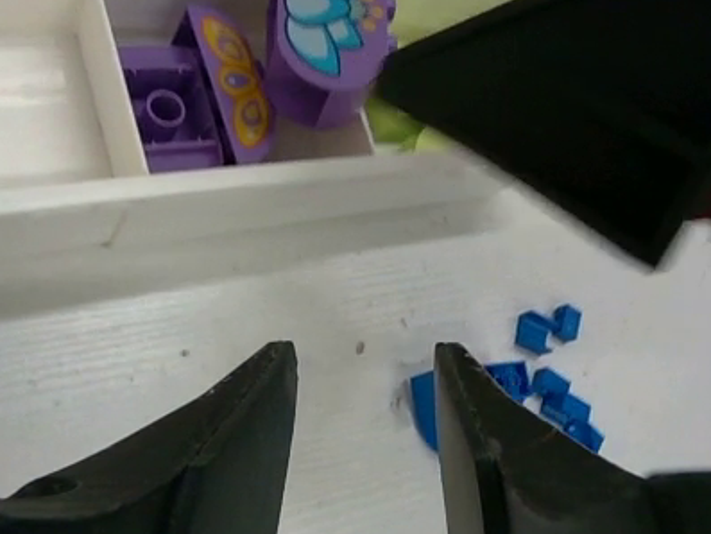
The z-distance from the camera to pixel (185, 445) is 9.0 cm.
The distance between the lens and pixel (425, 529) is 27.1 cm.
Taking pixel (513, 13) as the reference, pixel (394, 135) is farther away by 14.8 cm.
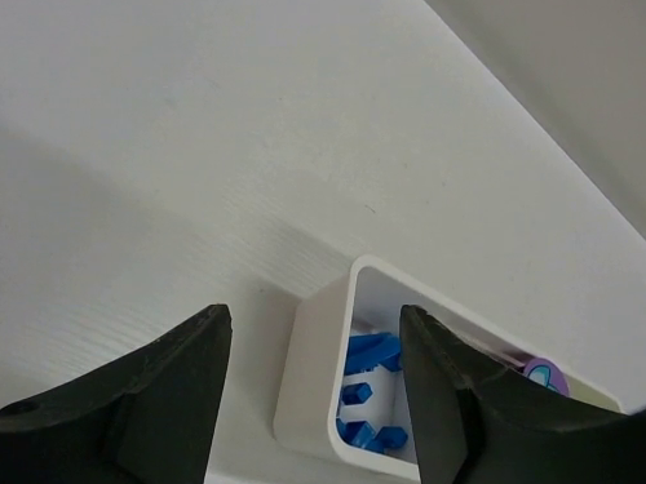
The z-distance from the camera to pixel (594, 373) is 49.0 cm.
The distance between the lens and pixel (482, 180) is 46.8 cm.
Taking pixel (482, 377) as the reference, pixel (321, 176) is farther away by 25.1 cm.
